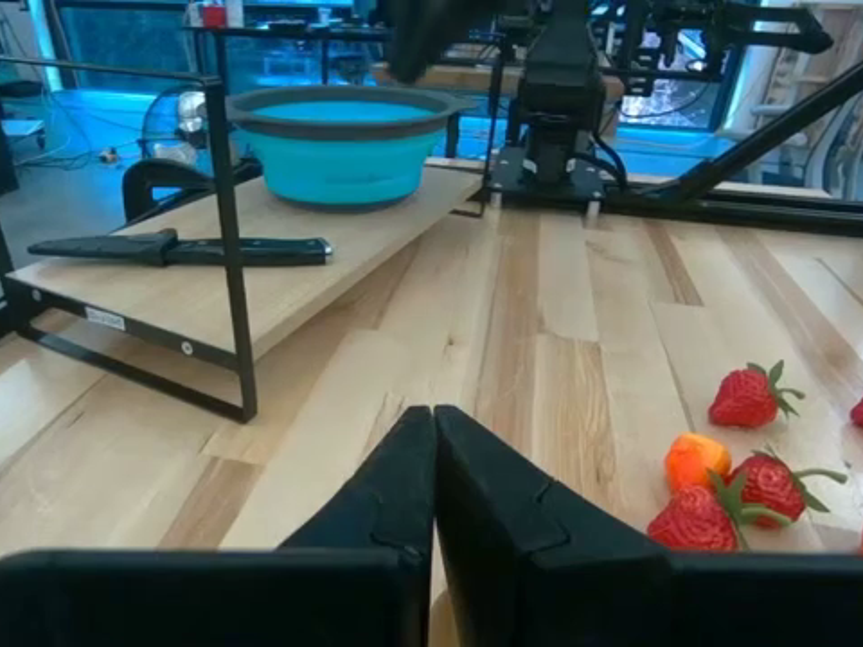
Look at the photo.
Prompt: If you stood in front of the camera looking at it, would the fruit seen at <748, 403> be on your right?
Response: no

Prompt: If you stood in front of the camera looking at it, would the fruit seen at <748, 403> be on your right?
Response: no

